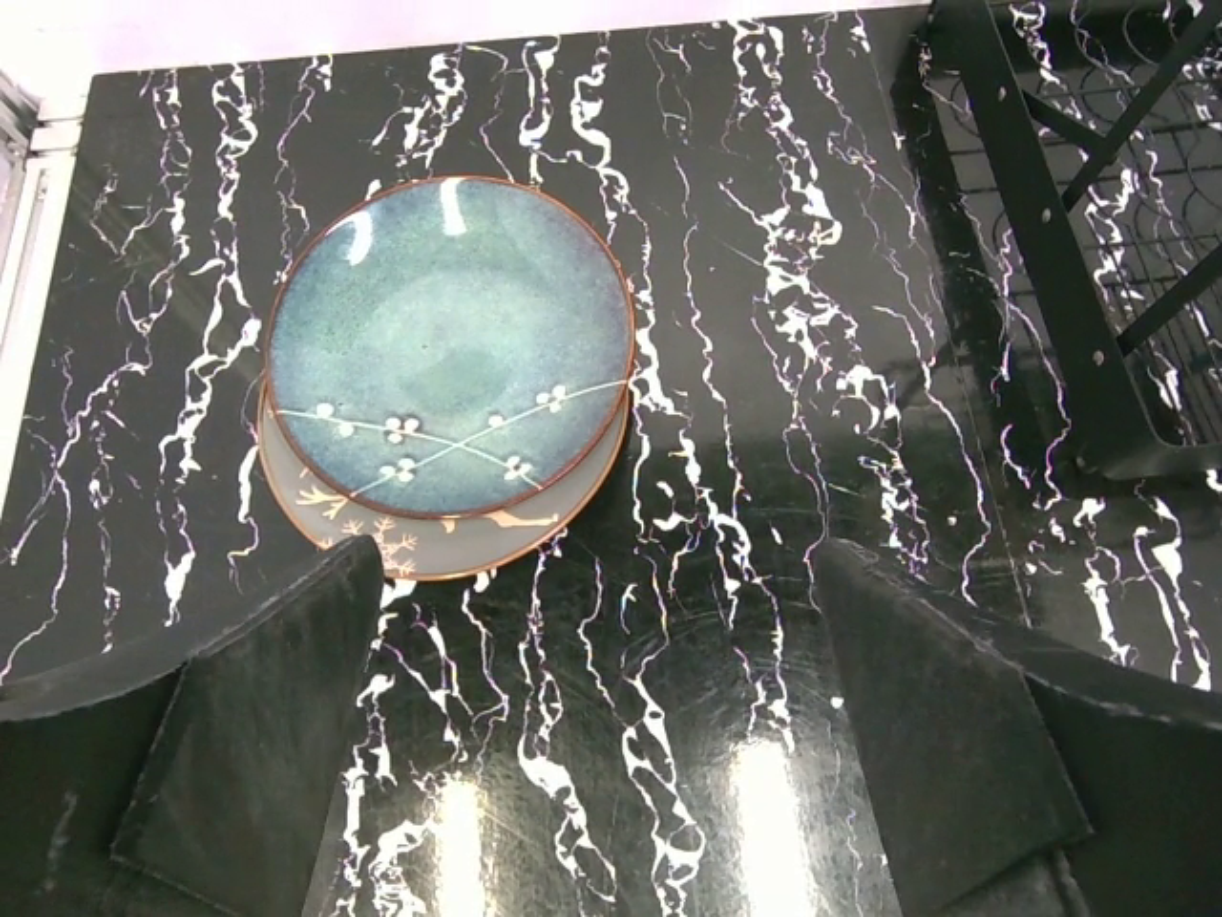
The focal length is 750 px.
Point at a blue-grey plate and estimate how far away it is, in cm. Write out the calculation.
Location: (451, 342)
Opposite edges: (268, 347), (631, 347)
Apparent size = 631 − 268 = 363 px
True size ≈ 20.8 cm
Depth = focal length × true size / apparent size = 750 × 20.8 / 363 = 43.0 cm
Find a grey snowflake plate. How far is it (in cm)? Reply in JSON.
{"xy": [422, 549], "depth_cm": 40.1}
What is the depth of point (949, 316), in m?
0.476
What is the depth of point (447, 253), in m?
0.455
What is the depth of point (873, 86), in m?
0.546
